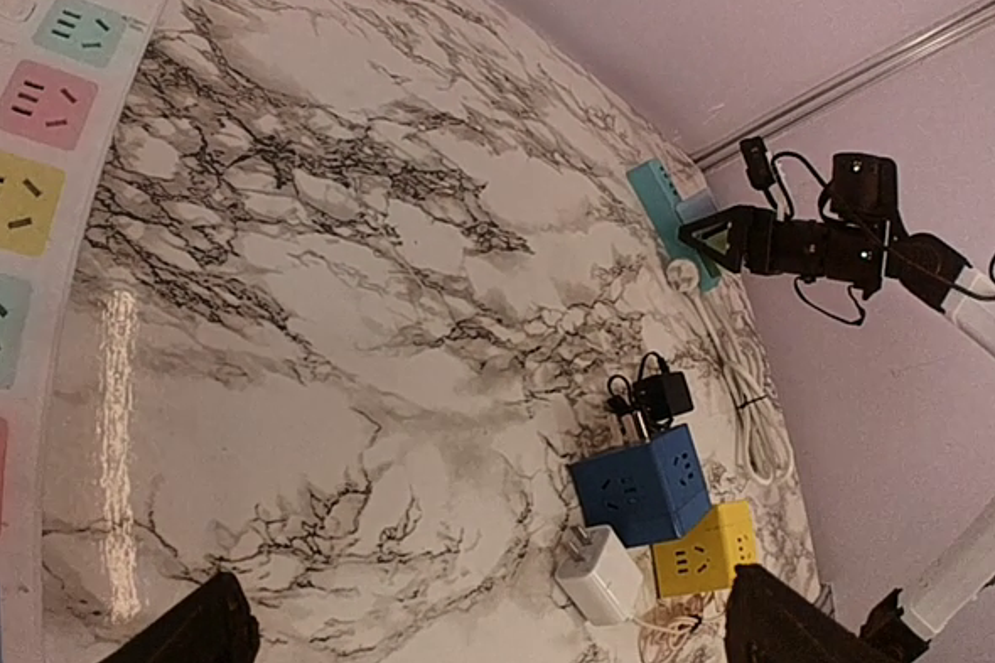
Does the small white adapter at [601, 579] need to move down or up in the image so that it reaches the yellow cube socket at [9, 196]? Up
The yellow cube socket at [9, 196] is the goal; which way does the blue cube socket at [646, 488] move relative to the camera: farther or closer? Closer
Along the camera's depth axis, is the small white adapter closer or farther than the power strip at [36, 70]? Farther
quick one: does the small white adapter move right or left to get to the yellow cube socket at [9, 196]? Left
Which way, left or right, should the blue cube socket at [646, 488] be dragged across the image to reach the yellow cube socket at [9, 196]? Left
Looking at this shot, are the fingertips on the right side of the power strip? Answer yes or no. Yes
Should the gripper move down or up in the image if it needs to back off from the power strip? Down
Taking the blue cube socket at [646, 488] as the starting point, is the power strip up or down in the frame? Up
